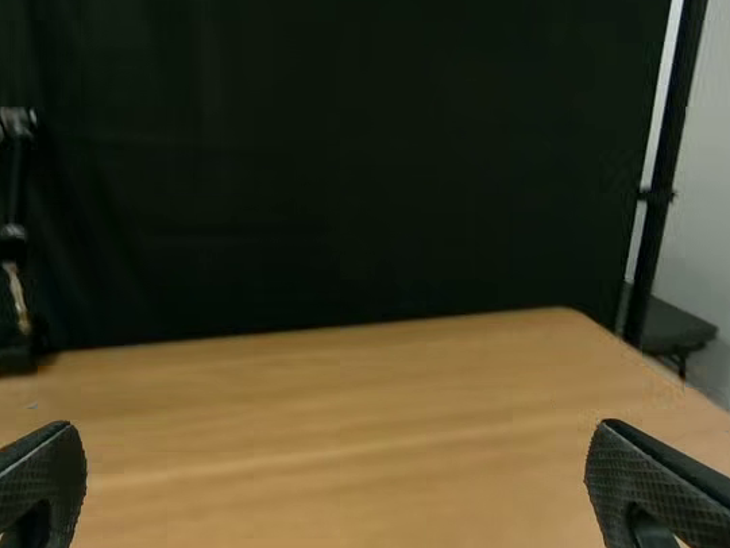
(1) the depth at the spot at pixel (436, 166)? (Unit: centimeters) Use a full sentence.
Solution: The spot at pixel (436, 166) appears at a camera distance of 74.3 centimeters.
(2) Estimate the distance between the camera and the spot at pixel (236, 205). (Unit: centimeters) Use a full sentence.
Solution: The camera sees the spot at pixel (236, 205) at a depth of 69.5 centimeters.
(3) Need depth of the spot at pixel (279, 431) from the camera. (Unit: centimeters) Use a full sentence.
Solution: The depth at the spot at pixel (279, 431) is 47.9 centimeters.
